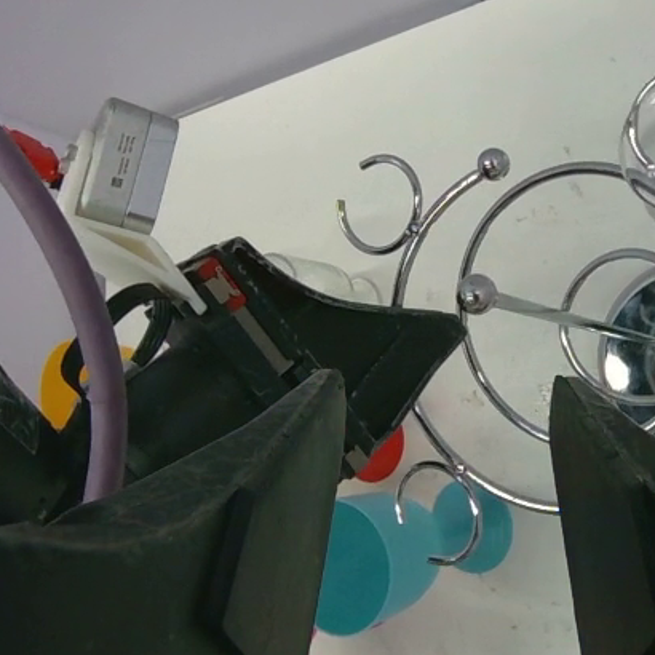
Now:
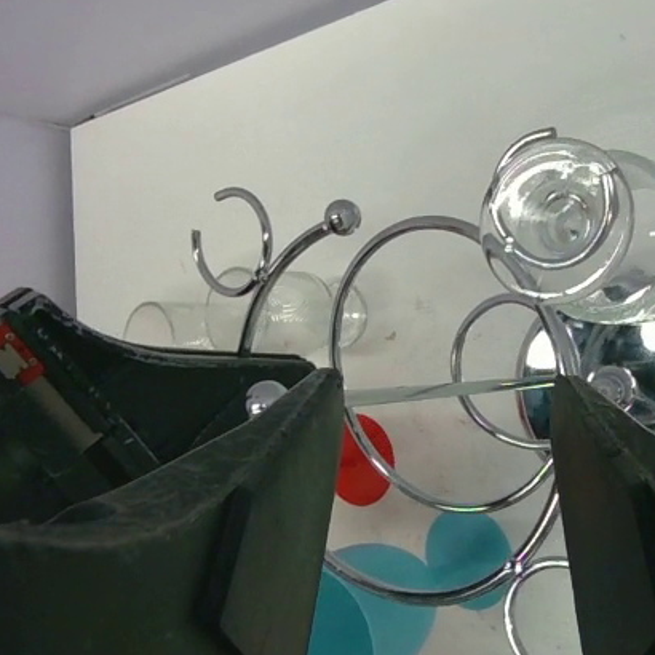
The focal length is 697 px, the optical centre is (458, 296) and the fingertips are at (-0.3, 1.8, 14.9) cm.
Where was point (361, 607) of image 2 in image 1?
[380, 534]
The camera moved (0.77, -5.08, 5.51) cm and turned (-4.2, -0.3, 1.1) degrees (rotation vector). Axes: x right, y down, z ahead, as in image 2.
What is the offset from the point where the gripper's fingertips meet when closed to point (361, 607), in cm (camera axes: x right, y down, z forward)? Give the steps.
Same point in image 1: (380, 534)
Lens distortion: small
Corrected for the turn = (380, 534) rotated by (4.2, 0.3, -1.1) degrees = (389, 480)
Parallax in y = 480 - 607 = -127 px
Pixels from centre = 480 - 296 = 184 px
Depth = (focal length · move down - pixels from centre · move ahead) / parallax = (697 · (-5.08) - 184 · 5.51) / (-127) = (-3540.76 - 1013.84) / (-127) = -4554.6 / (-127) = 35.9 cm
Right of the camera ≈ -5.0 cm
Down from the camera ≈ 16.2 cm
From the fingertips = (right, down, depth) - fingertips = (-5.0, 16.2, 35.9) - (-0.3, 1.8, 14.9) = (-4.7, 14.4, 21.0) cm
Between the fingers? no
